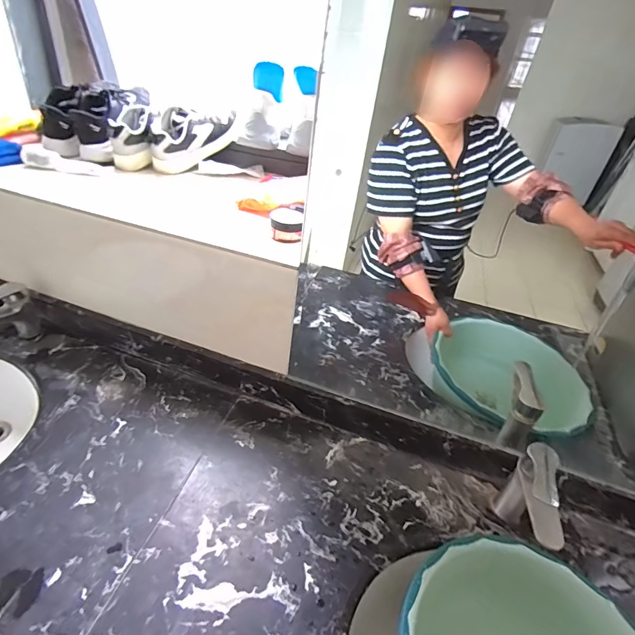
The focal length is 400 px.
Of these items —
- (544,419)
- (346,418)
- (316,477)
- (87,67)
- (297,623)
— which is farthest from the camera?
(87,67)

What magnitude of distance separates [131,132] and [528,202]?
103.1 cm

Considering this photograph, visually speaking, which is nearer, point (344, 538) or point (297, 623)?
point (297, 623)

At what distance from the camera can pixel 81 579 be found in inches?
22.36

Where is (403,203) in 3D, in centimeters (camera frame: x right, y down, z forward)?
(24.5, -33.2, 114.3)

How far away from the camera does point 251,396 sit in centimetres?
86.4

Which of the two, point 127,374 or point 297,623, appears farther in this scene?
point 127,374

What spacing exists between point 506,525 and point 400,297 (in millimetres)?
683

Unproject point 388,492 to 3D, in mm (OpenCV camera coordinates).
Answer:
(123, 310, 734)

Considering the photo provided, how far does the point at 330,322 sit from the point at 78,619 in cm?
77.3

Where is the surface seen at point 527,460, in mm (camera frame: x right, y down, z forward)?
(331, 225, 666)

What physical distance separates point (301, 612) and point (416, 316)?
0.81 metres

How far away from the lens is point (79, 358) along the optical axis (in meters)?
0.88

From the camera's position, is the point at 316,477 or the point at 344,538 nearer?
the point at 344,538

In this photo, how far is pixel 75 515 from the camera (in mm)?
629

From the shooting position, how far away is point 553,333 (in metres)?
1.20

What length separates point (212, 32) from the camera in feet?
4.60

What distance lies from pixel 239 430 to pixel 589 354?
3.048 feet

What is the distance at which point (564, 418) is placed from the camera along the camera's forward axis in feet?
3.13

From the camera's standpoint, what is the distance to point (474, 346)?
112.0 cm

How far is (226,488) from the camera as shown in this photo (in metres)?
0.70

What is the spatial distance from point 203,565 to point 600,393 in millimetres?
980

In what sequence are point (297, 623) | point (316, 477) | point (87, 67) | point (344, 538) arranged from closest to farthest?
point (297, 623), point (344, 538), point (316, 477), point (87, 67)
